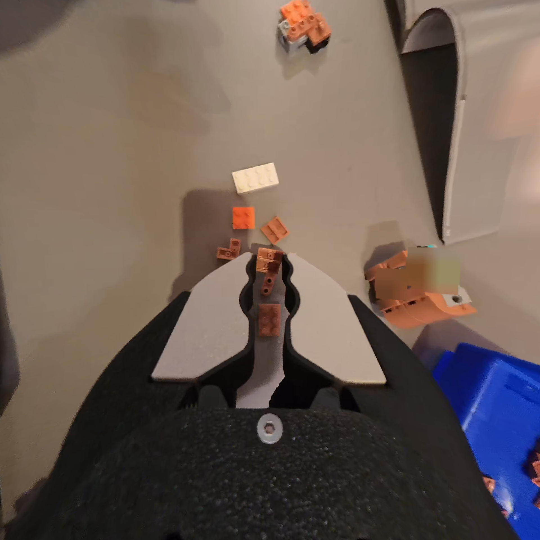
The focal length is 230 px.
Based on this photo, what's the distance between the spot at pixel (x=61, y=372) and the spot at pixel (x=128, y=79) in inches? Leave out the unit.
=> 8.5
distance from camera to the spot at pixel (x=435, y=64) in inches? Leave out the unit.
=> 7.3
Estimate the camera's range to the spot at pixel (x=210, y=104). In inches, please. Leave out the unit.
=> 6.7
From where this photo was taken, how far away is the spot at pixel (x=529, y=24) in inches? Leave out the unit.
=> 5.7
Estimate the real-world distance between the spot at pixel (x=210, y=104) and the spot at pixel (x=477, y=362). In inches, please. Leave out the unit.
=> 10.1
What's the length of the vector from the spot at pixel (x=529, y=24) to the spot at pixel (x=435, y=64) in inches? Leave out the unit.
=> 2.0
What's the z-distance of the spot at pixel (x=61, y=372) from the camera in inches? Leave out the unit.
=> 6.4
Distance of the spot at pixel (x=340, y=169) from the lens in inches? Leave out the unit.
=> 7.1
